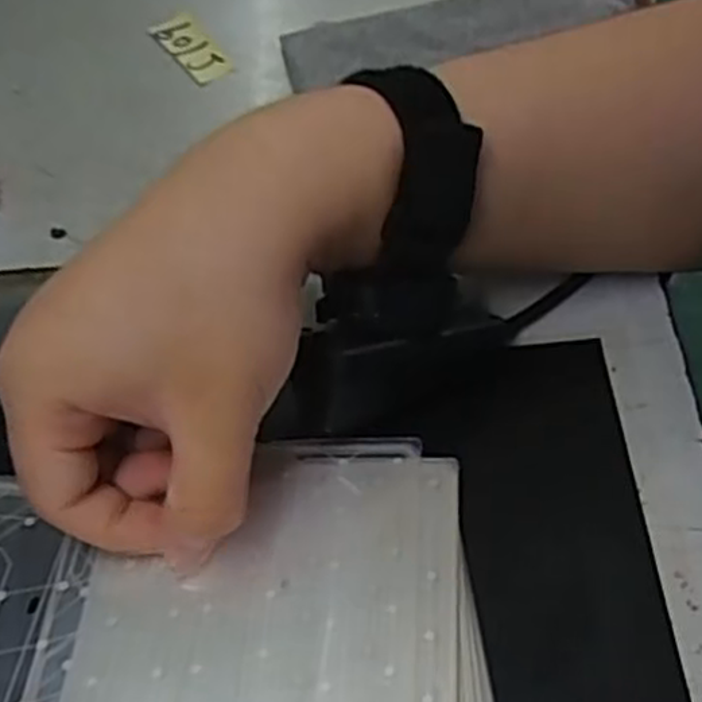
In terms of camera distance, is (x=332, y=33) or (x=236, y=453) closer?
(x=236, y=453)

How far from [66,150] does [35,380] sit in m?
0.214

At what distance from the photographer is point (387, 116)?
10.71 inches

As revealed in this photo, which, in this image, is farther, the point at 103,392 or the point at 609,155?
the point at 609,155

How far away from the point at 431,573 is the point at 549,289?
12.9 centimetres

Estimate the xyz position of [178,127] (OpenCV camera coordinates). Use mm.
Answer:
(-79, -101, 440)

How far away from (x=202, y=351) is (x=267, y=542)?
0.071 metres

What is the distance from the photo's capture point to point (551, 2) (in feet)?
1.550

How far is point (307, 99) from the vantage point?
279 mm

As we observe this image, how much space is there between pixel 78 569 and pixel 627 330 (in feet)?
0.683

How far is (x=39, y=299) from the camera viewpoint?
10.09 inches

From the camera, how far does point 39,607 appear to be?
0.277 meters

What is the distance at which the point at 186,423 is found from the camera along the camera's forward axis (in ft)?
0.830

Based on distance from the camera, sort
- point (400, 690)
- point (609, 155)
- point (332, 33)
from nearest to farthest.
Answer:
1. point (400, 690)
2. point (609, 155)
3. point (332, 33)

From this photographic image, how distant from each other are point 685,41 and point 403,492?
0.613 feet

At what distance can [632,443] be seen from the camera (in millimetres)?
308

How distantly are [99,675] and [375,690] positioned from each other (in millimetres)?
79

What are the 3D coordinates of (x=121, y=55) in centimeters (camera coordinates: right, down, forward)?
(-11.4, -14.6, 48.4)

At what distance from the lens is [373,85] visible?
0.921 ft

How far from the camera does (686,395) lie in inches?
12.52

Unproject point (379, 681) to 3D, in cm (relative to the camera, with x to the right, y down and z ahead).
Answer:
(0.8, 9.3, 25.1)

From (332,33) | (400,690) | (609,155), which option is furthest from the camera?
(332,33)
